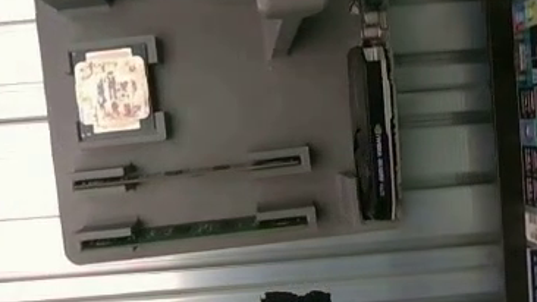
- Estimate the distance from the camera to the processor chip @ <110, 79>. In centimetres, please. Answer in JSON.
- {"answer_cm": 35.0}
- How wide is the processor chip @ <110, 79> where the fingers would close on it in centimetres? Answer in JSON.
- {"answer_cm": 4.3}
